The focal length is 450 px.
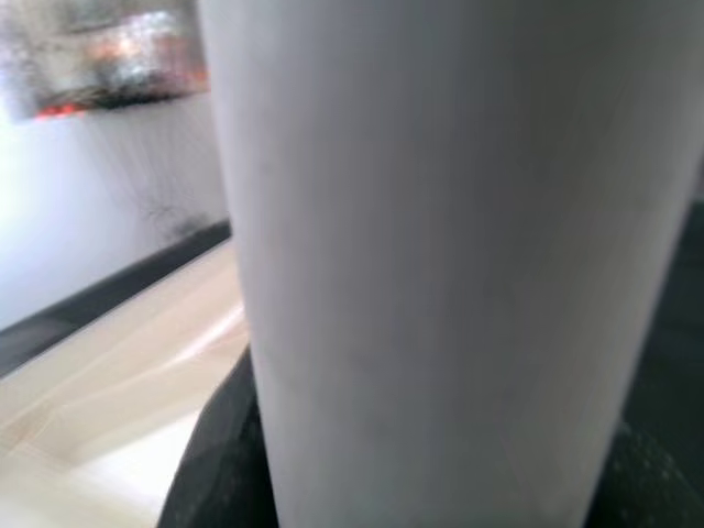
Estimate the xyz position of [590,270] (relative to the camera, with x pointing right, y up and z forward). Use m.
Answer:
(0.025, -0.001, 0.047)

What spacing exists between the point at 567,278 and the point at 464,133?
0.019 m

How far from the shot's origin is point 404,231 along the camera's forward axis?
44 mm

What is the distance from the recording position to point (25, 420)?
0.887 feet

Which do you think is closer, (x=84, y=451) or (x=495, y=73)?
(x=495, y=73)

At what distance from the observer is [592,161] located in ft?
0.138

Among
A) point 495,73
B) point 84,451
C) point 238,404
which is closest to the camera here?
point 495,73

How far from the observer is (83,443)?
0.272 metres

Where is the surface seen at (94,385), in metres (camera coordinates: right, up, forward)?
(-0.173, -0.085, 0.300)

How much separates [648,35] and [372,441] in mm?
52

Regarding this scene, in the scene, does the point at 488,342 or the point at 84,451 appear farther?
the point at 84,451

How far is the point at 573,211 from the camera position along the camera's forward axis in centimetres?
4.3

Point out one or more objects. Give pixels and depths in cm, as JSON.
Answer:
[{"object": "leg", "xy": [440, 265], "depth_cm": 4.5}]

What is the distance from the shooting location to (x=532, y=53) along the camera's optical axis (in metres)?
0.038

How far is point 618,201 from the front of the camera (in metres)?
0.045

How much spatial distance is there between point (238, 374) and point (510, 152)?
5.4 cm

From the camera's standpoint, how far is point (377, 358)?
0.166ft
